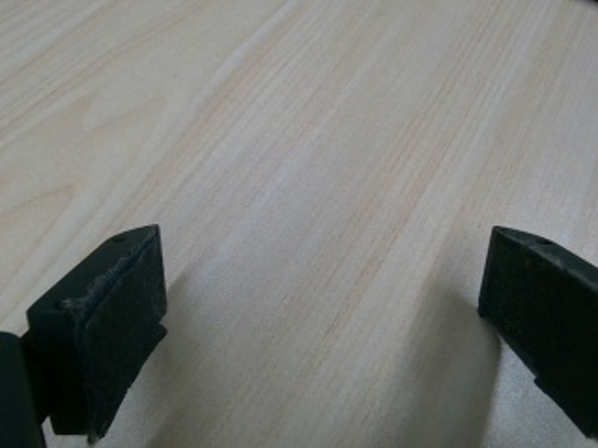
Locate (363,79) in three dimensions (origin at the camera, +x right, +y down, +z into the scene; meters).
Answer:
(0.023, -0.051, 0.144)

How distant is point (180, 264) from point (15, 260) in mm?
45

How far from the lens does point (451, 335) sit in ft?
0.34

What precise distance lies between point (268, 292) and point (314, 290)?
1.2 cm

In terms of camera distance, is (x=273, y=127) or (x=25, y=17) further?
(x=25, y=17)

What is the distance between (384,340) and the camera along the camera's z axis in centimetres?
10.2

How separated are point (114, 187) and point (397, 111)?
0.09 m

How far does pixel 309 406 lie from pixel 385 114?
3.67 inches

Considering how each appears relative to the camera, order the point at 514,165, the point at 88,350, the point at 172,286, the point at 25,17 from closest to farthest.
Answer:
1. the point at 88,350
2. the point at 172,286
3. the point at 514,165
4. the point at 25,17

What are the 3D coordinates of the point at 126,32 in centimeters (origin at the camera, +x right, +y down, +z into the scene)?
(-6.6, -7.3, 15.3)

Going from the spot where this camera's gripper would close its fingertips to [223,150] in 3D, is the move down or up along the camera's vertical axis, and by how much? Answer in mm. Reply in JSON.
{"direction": "up", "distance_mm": 31}

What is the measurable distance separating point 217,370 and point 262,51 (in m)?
0.11

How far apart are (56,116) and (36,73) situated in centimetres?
2.4

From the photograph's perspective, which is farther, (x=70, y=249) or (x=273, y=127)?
(x=273, y=127)

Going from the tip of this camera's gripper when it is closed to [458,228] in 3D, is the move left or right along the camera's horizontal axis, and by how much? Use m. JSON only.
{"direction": "right", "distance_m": 0.039}

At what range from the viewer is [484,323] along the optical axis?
105 mm

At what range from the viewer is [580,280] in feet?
0.22

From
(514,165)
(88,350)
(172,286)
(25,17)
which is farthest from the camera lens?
(25,17)

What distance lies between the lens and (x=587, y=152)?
0.430ft

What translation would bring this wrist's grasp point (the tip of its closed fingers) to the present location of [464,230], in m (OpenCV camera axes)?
(0.041, -0.006, 0.003)

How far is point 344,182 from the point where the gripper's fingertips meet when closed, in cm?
2.3

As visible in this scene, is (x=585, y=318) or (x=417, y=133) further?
(x=417, y=133)

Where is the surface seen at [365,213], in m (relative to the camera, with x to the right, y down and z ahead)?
(0.019, -0.003, 0.118)

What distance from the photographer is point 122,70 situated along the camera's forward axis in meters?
0.14

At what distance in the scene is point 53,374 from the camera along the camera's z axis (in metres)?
0.06

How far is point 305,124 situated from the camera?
0.13 meters

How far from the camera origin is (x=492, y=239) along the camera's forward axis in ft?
0.29
